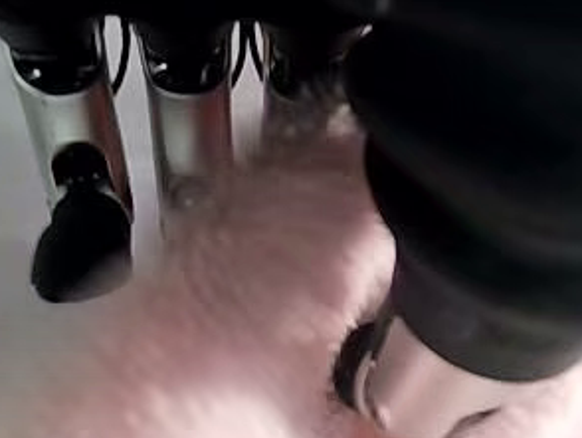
Pick the farther one: pixel (501, 226) or pixel (329, 94). Use a full sentence. Given pixel (501, 226) and pixel (329, 94), the farther one from the lens is pixel (329, 94).
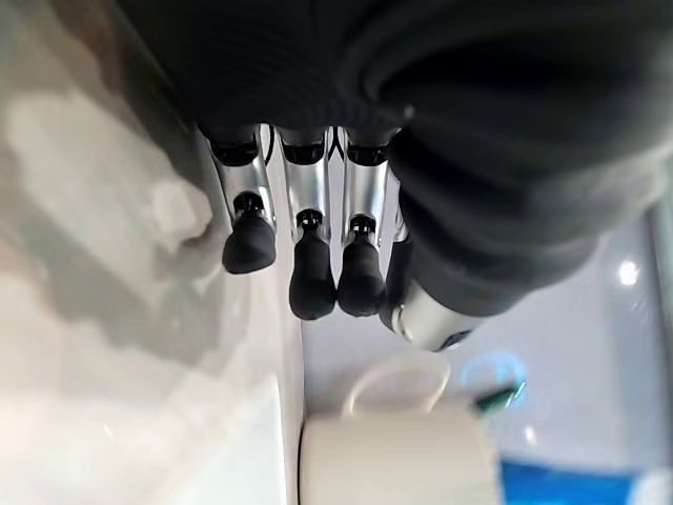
Pick the farther one: pixel (237, 420) or pixel (217, 154). Use a full sentence. Given pixel (237, 420) and pixel (217, 154), the farther one from the lens is pixel (237, 420).
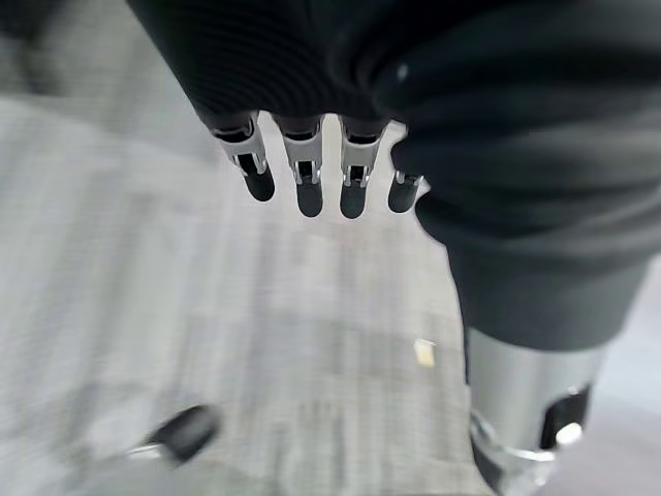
Pick the farther one: pixel (113, 197) or pixel (343, 163). Use a full sentence. Given pixel (113, 197) and pixel (343, 163), the farther one from the lens is pixel (113, 197).
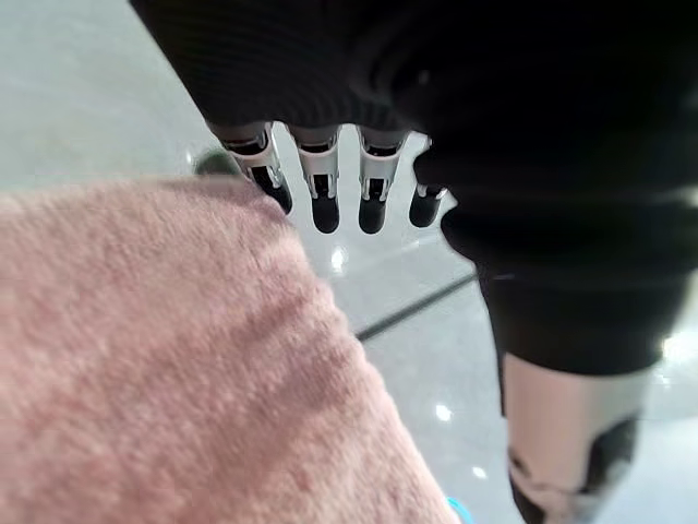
Pick the farther one: pixel (604, 454) or pixel (61, 88). Use a full sentence. Given pixel (604, 454) and pixel (61, 88), the farther one from the lens is pixel (61, 88).
